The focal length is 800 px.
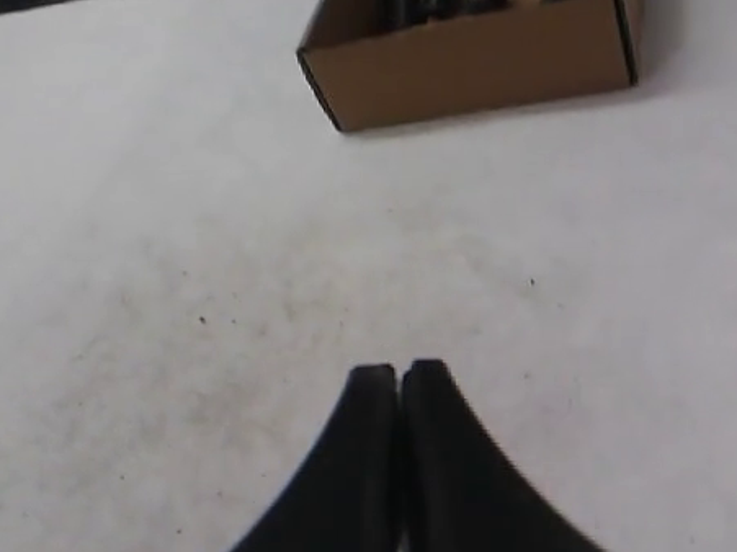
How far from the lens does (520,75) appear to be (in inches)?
13.99

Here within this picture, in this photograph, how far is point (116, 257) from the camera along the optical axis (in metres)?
0.412

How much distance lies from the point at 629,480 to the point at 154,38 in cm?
48.2

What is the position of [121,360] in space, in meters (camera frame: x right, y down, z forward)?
(-0.108, 0.036, 0.358)

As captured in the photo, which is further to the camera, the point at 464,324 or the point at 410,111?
the point at 410,111

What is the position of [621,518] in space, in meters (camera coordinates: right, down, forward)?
(0.071, 0.068, 0.231)

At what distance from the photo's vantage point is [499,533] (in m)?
0.080

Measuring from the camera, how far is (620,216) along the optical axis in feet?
0.988

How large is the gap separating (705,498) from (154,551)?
179 mm

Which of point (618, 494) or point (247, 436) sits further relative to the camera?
point (247, 436)

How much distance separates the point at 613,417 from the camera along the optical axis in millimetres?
251

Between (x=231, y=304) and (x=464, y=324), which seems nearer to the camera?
(x=464, y=324)

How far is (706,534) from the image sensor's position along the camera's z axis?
0.219 meters

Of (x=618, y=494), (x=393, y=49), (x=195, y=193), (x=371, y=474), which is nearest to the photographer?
(x=371, y=474)

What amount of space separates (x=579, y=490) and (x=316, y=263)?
0.155 meters

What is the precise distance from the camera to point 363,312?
320 mm

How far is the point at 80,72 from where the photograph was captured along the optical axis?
593mm

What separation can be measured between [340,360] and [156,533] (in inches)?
3.42

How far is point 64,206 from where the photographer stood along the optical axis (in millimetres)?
467

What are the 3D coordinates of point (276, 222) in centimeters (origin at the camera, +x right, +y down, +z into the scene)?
(-4.4, -2.5, 38.1)

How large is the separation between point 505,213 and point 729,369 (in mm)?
111

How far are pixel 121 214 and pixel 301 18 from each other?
0.597 feet

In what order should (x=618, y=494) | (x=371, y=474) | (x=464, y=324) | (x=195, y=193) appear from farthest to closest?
(x=195, y=193) > (x=464, y=324) > (x=618, y=494) > (x=371, y=474)
